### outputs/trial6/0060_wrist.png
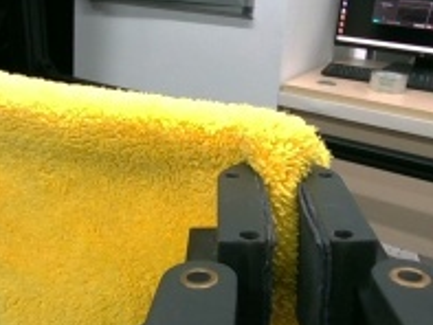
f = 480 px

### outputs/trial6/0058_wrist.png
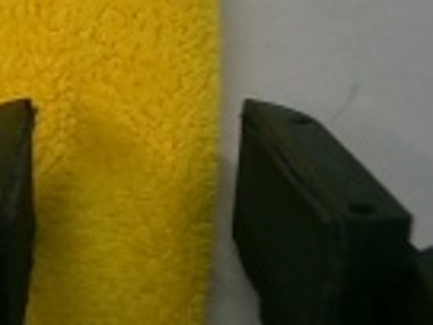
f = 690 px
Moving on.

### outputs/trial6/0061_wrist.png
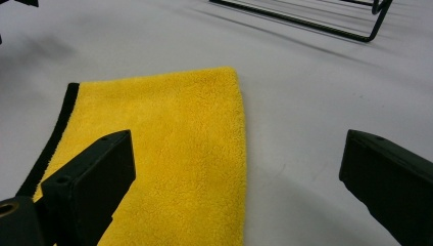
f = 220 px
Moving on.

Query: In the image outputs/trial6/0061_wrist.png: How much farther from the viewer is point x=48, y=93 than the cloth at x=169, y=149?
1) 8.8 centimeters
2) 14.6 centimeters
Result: 1
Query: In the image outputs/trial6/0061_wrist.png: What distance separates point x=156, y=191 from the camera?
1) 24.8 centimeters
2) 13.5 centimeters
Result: 2
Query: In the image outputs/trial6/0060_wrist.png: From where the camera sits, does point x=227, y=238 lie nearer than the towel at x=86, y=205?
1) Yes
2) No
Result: 1
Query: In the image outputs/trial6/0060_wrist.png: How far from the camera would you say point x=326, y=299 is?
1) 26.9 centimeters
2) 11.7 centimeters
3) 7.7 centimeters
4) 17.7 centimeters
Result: 3
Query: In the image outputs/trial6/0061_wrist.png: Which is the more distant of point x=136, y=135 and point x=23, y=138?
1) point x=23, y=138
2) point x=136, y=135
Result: 1
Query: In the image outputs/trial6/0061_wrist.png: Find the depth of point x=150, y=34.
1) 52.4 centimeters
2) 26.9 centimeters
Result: 2
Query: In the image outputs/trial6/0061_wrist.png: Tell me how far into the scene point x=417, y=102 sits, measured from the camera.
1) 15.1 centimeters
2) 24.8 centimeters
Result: 1
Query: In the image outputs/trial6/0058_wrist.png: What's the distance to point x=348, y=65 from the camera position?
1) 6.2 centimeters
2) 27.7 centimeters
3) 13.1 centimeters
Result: 3
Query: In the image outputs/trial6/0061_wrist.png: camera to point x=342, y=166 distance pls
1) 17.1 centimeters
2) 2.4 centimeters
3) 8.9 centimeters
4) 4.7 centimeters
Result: 3
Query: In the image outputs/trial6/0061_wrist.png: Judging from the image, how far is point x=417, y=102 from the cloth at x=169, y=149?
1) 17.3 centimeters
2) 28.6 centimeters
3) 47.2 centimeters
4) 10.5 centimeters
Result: 1
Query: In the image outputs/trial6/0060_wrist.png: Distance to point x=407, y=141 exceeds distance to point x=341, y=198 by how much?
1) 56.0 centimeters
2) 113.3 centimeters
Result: 2
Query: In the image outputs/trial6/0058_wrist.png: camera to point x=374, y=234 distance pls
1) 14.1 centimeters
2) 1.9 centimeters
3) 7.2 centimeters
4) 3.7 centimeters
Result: 3
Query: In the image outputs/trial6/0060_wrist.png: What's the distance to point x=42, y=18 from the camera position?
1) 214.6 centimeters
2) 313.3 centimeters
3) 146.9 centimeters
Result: 3
